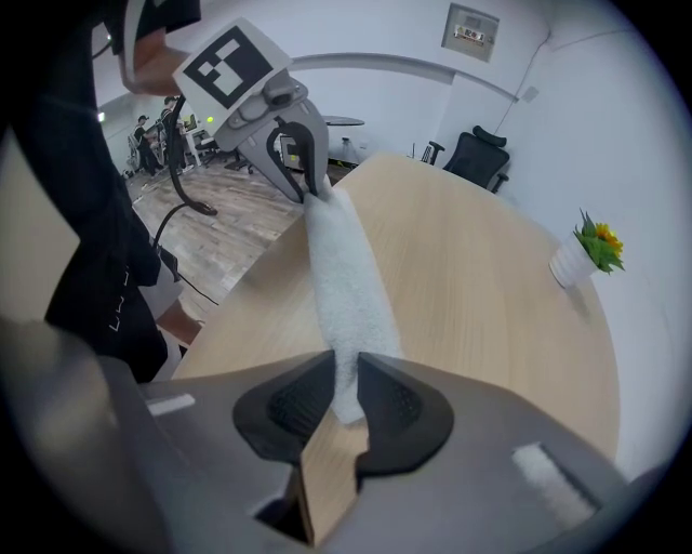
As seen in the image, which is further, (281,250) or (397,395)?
(281,250)

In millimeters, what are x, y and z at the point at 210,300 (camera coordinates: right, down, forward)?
(-927, 186, 891)

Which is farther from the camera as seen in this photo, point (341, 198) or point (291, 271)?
point (341, 198)

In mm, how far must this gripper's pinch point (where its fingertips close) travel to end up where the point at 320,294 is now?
55

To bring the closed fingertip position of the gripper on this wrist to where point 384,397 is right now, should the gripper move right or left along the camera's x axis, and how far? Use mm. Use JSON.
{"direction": "right", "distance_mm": 26}

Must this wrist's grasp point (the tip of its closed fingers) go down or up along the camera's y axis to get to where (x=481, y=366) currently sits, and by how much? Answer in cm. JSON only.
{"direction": "down", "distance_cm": 4.1}

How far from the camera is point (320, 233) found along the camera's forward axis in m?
0.175

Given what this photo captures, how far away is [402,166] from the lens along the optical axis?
389 mm

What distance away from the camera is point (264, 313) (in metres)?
0.140

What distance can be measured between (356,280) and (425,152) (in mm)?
2048

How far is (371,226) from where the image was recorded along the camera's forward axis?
0.221 meters

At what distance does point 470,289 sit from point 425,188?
0.251m

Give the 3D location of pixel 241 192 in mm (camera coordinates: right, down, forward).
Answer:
(-1289, -963, 1638)

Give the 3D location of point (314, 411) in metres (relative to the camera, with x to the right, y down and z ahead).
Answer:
(-0.020, 0.079, 0.075)

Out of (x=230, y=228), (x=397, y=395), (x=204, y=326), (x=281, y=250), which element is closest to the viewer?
(x=397, y=395)

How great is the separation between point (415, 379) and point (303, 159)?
24.1 centimetres

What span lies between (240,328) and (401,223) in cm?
24.0

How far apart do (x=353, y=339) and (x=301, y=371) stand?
58 mm

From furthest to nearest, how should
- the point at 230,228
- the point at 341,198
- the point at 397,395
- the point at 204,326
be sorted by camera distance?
1. the point at 230,228
2. the point at 341,198
3. the point at 204,326
4. the point at 397,395

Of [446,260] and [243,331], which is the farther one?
[446,260]

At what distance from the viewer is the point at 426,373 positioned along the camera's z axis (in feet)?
0.229

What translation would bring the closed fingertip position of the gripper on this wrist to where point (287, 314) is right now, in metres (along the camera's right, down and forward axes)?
(-0.050, -0.015, 0.035)

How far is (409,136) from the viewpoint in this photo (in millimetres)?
1492

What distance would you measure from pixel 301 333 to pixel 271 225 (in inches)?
56.30

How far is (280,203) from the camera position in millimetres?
1521

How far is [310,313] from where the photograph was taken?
145 millimetres

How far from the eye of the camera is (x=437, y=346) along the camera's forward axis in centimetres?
13.5
